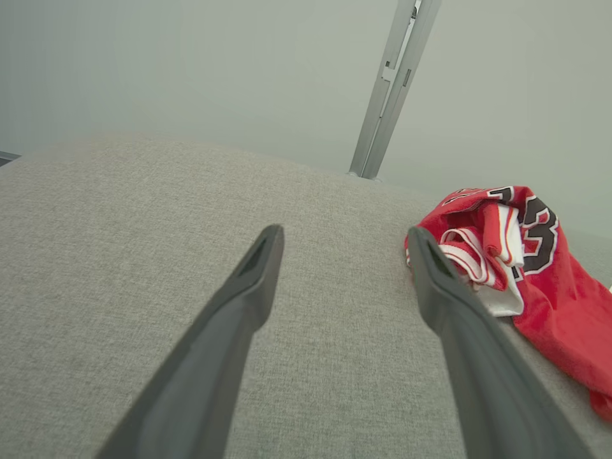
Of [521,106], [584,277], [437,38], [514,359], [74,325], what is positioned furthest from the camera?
[521,106]

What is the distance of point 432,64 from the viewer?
2.025ft

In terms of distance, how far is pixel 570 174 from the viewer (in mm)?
711

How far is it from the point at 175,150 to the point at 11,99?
668 mm

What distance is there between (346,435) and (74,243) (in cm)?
23.5

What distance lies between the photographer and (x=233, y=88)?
69.1 cm

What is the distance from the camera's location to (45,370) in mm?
176

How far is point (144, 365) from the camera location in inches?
7.34

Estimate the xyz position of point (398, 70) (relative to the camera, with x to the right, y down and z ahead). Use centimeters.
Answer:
(19.6, -33.8, 63.1)

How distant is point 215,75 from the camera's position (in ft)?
2.230

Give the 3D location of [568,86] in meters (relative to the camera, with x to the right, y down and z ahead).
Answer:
(0.570, -0.312, 0.603)

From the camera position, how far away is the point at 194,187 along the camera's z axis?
0.335 meters

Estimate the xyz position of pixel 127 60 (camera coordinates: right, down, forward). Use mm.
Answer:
(-385, -364, 681)

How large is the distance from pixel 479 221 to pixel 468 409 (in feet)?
0.754

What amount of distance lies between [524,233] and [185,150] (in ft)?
1.290

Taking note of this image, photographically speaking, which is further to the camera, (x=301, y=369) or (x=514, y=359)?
(x=301, y=369)

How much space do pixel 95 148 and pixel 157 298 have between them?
0.849 ft

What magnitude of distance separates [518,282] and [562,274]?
61mm

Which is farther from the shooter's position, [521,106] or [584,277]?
[521,106]

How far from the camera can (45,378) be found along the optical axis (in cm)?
17.3

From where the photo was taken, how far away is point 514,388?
0.176 feet

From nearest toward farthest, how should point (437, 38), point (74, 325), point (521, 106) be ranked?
point (74, 325)
point (437, 38)
point (521, 106)

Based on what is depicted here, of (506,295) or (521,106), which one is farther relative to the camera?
(521,106)
